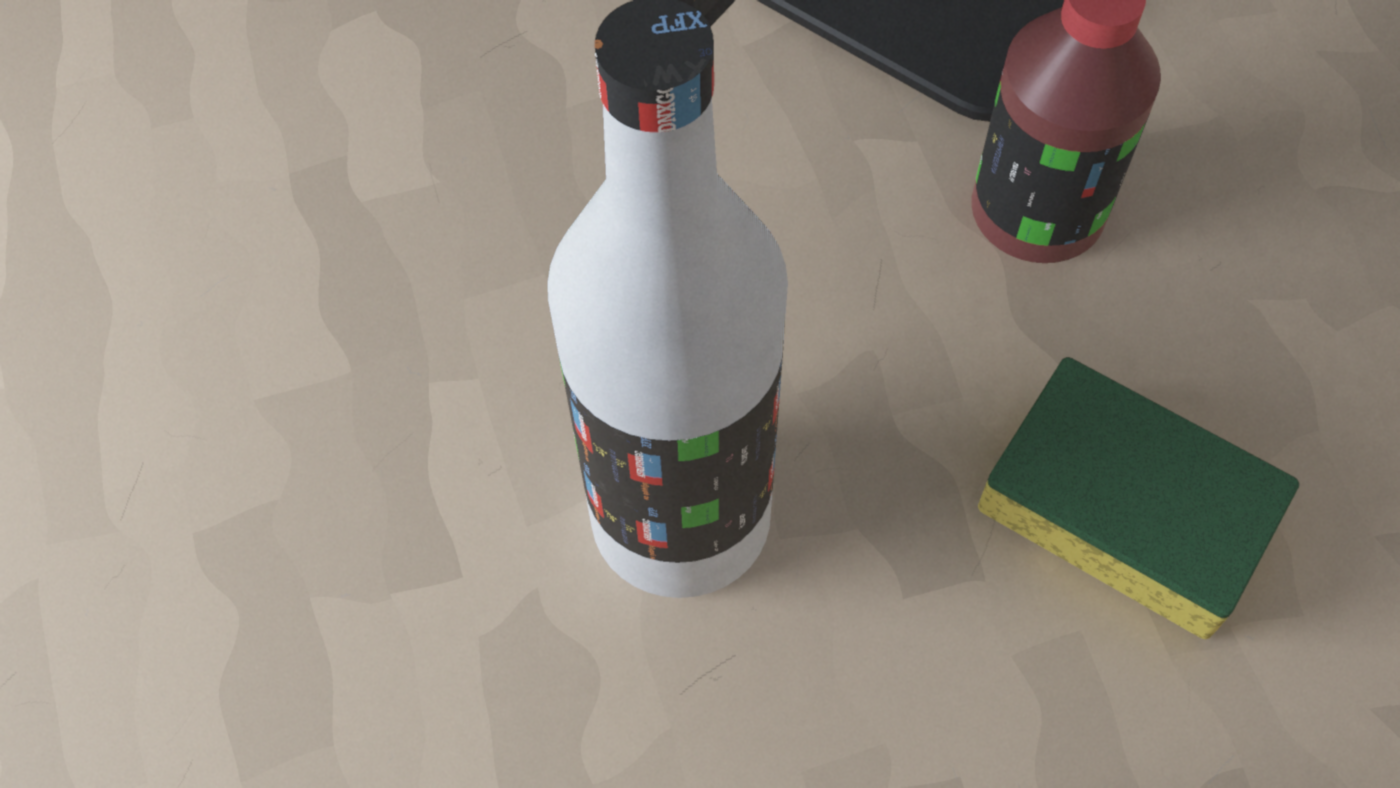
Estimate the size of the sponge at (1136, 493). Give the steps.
True span ≈ 10.6 cm
Endpoints: (1020, 427), (1257, 563)
Apparent span = sqrt((1257 - 1020)^2 + (563 - 427)^2) = 273 px
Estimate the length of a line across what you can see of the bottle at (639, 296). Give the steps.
True span ≈ 7.3 cm
Endpoints: (548, 290), (785, 306)
Apparent span = sqrt((785 - 548)^2 + (306 - 290)^2) = 238 px
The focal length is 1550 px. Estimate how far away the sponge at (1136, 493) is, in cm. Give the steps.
Depth = focal length * true span / apparent span = 1550 * 10.6 / 273 = 60.2 cm
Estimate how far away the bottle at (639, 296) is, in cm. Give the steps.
Depth = focal length * true span / apparent span = 1550 * 7.3 / 238 = 47.5 cm
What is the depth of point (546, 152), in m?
0.742
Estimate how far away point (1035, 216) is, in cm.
68.0
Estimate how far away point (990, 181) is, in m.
0.687
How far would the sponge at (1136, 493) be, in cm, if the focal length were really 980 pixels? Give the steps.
Depth = focal length * true span / apparent span = 980 * 10.6 / 273 = 38.1 cm
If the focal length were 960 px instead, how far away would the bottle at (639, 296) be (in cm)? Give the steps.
Depth = focal length * true span / apparent span = 960 * 7.3 / 238 = 29.4 cm
